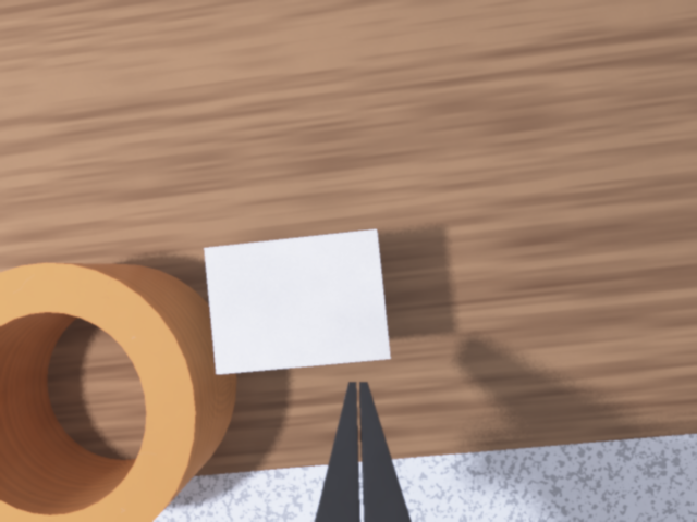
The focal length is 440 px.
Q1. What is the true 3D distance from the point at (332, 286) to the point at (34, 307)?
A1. roughly 11 centimetres

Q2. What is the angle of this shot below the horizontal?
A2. roughly 86 degrees

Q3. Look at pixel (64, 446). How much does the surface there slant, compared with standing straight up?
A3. roughly 0 degrees

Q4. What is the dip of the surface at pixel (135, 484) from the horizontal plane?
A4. roughly 0 degrees

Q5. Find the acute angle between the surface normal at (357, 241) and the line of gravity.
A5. roughly 0 degrees

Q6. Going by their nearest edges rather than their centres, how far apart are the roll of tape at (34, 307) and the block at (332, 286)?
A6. roughly 1 centimetre

